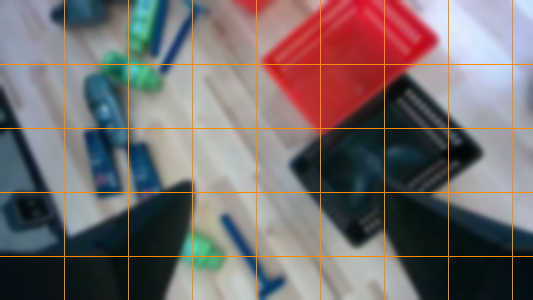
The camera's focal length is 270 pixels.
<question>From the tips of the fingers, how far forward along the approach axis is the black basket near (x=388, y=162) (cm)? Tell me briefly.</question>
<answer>Looks like 19.7 cm.</answer>
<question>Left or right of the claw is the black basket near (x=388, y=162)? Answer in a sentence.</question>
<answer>I'd say right.</answer>
